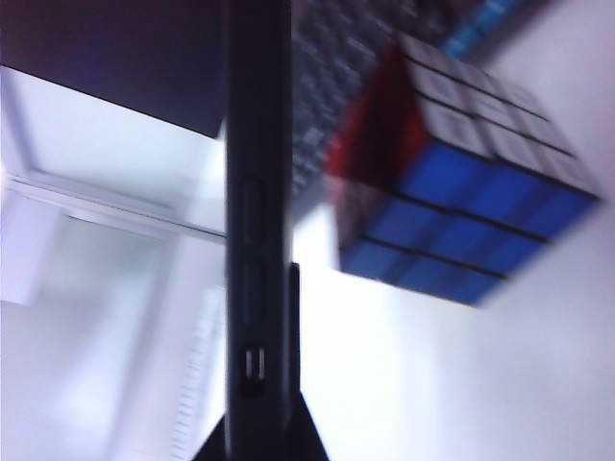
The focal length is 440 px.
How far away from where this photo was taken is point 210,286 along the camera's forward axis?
2.659ft

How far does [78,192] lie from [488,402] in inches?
30.79

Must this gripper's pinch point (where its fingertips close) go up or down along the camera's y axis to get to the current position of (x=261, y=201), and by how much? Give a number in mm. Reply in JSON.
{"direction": "up", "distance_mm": 42}

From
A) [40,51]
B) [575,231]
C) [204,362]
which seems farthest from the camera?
[204,362]

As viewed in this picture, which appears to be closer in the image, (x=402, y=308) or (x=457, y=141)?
(x=457, y=141)

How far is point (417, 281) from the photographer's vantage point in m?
0.152

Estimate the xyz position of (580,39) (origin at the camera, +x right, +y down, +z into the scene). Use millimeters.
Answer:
(91, -65, 149)

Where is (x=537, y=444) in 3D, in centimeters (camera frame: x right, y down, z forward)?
(6.6, 6.3, 12.9)

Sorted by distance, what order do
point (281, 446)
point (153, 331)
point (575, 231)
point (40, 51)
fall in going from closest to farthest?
point (281, 446) < point (575, 231) < point (40, 51) < point (153, 331)

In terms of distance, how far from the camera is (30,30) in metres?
0.345

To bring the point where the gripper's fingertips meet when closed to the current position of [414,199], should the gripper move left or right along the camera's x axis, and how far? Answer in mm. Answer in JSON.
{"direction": "right", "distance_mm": 38}

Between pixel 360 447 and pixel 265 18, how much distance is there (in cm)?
20.5

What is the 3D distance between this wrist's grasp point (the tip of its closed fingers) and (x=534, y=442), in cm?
8.6

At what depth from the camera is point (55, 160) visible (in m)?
0.714

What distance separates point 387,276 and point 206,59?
27.6 cm

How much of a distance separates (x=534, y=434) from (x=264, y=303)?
0.335 ft

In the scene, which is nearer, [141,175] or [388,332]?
[388,332]

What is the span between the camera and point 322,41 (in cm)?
29.7

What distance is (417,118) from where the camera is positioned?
11.8 centimetres

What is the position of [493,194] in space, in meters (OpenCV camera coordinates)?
(0.050, -0.010, 0.122)

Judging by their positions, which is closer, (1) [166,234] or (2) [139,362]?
(2) [139,362]

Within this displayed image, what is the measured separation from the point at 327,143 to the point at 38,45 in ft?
0.856

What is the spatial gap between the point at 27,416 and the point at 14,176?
0.387m

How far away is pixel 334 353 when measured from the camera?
27.2 centimetres

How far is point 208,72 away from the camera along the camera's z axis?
36.5 cm

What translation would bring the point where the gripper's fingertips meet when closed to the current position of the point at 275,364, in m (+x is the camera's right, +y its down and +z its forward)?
(0.002, -0.012, -0.015)

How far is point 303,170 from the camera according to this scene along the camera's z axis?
0.338 m
